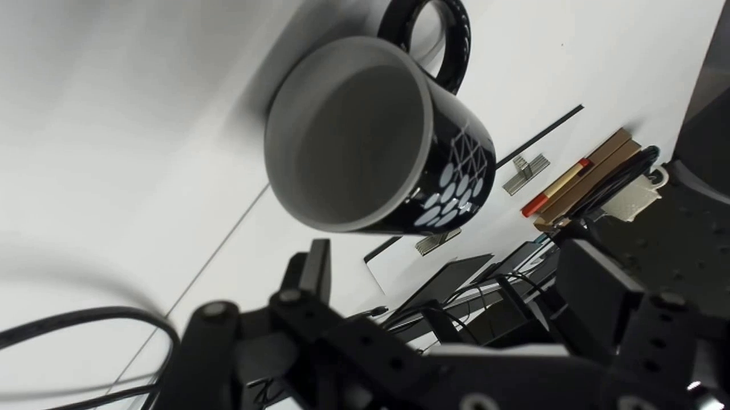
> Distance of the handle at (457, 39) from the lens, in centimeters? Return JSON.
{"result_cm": 22.0}
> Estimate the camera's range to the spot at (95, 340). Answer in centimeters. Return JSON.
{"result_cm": 27.6}
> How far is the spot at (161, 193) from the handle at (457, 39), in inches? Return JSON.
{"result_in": 6.7}
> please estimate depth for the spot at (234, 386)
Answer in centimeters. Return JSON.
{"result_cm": 9.5}
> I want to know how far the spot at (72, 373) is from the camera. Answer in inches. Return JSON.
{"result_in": 11.4}
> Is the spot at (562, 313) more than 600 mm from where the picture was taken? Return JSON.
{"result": true}
